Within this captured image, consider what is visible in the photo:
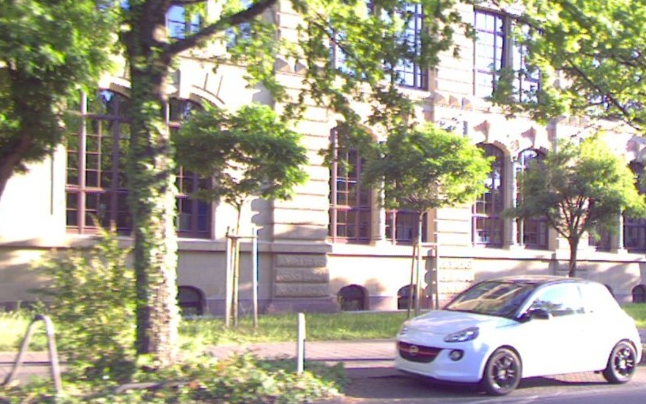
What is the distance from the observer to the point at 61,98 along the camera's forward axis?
43.5 ft

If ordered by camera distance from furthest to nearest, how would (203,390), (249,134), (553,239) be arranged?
(553,239) > (249,134) > (203,390)

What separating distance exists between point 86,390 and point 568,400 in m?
5.47

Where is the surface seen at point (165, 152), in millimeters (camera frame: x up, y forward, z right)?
(533, 8981, -1802)

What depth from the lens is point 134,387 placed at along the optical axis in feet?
26.2

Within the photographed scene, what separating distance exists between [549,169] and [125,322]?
15837mm

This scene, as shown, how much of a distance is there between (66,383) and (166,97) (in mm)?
3229

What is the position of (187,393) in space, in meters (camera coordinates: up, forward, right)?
(-1.94, 8.10, -1.42)

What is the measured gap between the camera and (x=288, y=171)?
15601 mm

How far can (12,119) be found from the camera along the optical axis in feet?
47.0

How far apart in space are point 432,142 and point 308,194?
16.7ft

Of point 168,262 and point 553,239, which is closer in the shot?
point 168,262

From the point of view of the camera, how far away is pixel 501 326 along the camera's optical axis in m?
9.84

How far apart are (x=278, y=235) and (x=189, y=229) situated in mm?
2479

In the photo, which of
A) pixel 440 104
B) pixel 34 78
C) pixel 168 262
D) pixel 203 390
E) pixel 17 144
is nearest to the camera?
pixel 203 390

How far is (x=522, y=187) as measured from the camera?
2236cm

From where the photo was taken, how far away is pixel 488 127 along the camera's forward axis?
2707cm

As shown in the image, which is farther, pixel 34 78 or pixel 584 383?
pixel 34 78

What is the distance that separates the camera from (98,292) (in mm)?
8919

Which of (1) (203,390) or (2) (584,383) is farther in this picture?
(2) (584,383)

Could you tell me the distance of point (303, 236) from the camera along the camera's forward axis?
2194cm

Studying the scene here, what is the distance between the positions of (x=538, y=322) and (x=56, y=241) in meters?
12.5

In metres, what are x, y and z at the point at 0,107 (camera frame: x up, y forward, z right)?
(1.56, 13.64, -5.57)
